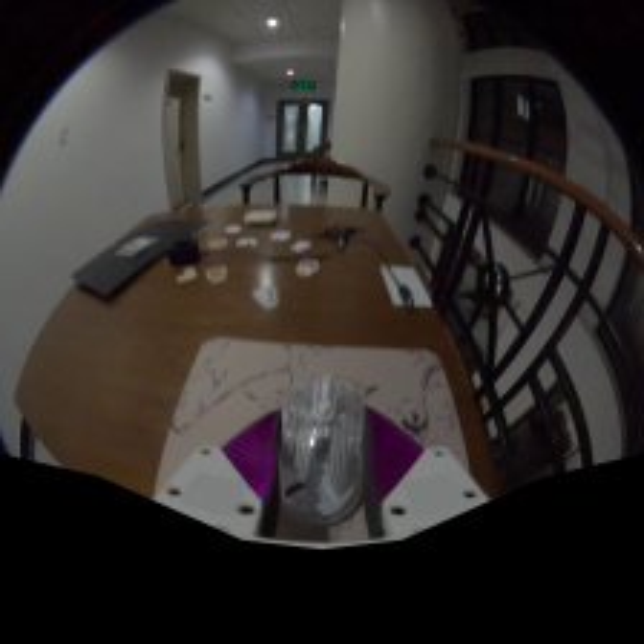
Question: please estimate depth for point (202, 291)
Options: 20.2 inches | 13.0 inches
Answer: 13.0 inches

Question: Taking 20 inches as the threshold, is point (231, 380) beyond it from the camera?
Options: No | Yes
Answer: No

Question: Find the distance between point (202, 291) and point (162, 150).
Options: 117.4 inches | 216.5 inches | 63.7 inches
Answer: 117.4 inches

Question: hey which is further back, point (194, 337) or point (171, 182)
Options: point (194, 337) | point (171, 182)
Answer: point (171, 182)

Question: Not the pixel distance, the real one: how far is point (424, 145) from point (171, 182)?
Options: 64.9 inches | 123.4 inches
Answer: 123.4 inches

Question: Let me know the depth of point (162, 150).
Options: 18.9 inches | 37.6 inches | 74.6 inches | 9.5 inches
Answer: 74.6 inches

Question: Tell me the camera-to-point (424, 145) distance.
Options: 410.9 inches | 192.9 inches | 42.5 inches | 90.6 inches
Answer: 42.5 inches

